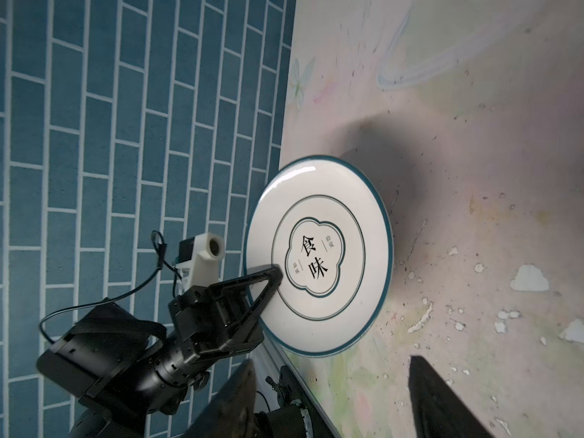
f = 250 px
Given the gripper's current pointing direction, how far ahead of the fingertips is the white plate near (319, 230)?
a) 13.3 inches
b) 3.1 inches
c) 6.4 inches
c) 6.4 inches
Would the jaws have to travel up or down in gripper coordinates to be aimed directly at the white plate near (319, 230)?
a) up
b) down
b) down
